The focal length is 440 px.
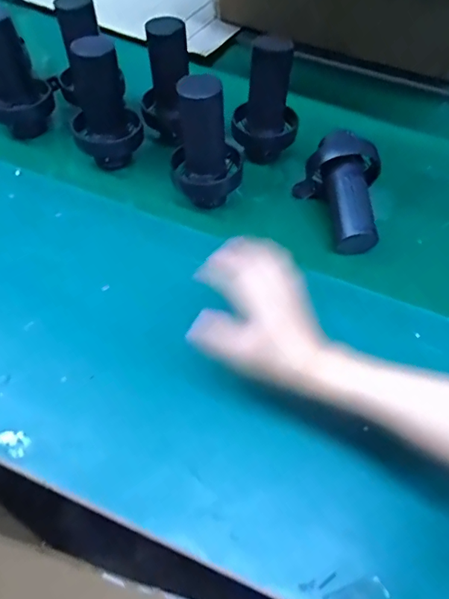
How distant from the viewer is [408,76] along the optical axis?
81.4 cm

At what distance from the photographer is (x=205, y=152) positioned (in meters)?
0.56

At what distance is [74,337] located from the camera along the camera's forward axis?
0.51m

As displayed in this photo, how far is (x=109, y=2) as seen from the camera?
2.941 ft

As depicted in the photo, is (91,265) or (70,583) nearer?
(70,583)

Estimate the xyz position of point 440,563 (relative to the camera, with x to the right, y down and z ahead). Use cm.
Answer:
(19.6, 23.8, 39.4)

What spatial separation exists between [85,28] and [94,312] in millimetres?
394

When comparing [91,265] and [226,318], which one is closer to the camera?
[226,318]

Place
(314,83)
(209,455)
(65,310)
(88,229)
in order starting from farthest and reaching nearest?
(314,83)
(88,229)
(65,310)
(209,455)

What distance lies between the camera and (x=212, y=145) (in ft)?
1.79

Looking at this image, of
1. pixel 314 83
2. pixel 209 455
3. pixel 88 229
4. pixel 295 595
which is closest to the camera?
pixel 295 595

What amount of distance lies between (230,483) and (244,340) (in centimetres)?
15.0

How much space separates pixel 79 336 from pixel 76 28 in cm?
41.8

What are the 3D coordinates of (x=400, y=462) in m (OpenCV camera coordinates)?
(0.173, 0.160, 0.429)

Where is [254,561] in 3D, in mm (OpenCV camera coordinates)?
(27, 235, 394)

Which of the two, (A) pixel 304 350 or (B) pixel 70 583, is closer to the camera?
(A) pixel 304 350

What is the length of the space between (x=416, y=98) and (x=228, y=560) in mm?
807

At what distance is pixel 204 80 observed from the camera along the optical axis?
19.89 inches

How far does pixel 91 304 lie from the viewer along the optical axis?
20.87 inches

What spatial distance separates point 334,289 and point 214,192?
205 millimetres

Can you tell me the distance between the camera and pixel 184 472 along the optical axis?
429mm

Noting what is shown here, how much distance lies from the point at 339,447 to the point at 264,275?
19.5 cm

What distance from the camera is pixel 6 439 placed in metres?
0.44
